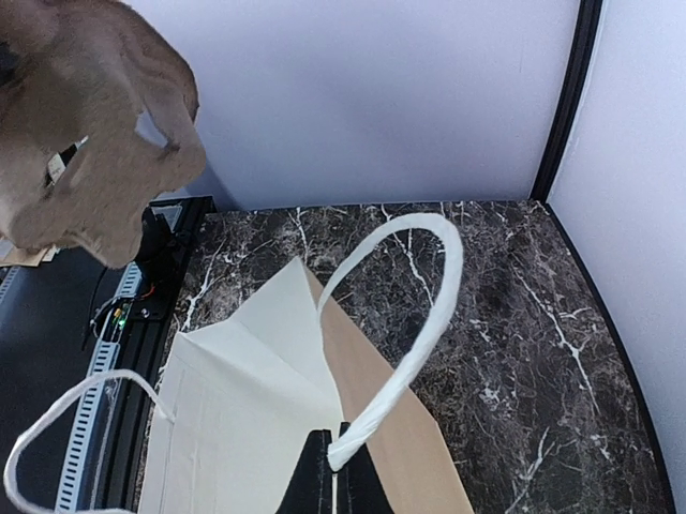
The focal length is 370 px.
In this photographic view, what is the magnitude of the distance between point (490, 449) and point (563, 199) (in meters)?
0.534

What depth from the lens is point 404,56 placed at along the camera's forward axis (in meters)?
0.541

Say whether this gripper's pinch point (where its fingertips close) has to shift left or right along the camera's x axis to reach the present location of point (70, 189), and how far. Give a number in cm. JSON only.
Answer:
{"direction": "left", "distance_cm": 8.0}

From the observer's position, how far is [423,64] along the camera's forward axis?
0.550 m

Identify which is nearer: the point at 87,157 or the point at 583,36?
the point at 87,157

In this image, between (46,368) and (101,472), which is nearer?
(101,472)

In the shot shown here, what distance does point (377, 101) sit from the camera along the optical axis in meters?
0.600

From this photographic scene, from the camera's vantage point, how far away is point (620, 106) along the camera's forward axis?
44.0 cm

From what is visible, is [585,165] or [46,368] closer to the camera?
[46,368]

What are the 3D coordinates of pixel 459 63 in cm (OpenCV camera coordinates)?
(21.7, -33.4, 54.6)

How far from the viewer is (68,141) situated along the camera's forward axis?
86 millimetres

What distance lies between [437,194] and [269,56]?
1.426 ft

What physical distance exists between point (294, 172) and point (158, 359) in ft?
1.391

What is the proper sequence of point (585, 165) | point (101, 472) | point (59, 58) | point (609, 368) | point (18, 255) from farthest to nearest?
1. point (18, 255)
2. point (585, 165)
3. point (609, 368)
4. point (101, 472)
5. point (59, 58)

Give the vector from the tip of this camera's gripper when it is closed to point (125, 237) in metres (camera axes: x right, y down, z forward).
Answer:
(-0.077, -0.060, 0.028)

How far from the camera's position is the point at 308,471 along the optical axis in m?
0.069

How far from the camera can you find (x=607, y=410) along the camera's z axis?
38.7 cm

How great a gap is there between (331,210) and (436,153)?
234mm

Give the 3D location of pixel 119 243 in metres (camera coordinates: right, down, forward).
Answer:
(-0.079, -0.005, 0.121)

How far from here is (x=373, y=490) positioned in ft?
0.204

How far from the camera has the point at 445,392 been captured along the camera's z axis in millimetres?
440

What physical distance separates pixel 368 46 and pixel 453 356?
495 millimetres

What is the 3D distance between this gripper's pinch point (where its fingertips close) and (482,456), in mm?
386

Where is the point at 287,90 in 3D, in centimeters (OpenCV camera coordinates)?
(-7.7, -28.7, 58.2)

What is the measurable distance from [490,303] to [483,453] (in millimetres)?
234

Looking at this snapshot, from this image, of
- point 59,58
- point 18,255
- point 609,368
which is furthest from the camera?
point 18,255

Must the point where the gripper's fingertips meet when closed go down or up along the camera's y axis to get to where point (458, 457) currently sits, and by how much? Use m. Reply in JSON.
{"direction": "down", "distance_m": 0.188}
